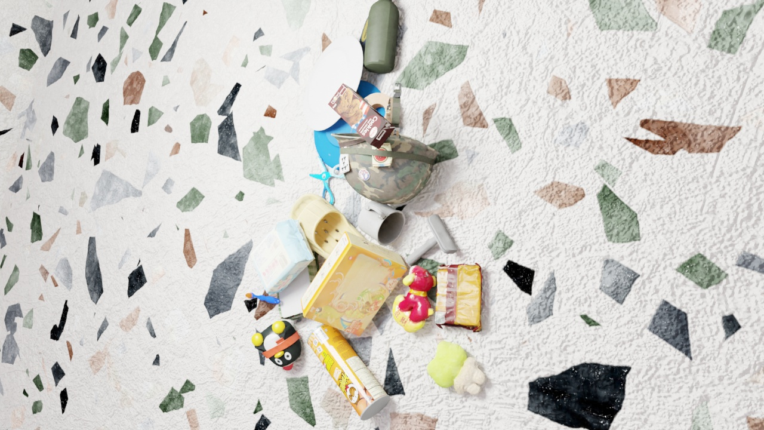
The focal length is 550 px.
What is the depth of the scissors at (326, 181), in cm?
133.8
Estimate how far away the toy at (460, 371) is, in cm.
106.5
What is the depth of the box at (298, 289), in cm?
133.2
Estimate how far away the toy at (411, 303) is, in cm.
112.8
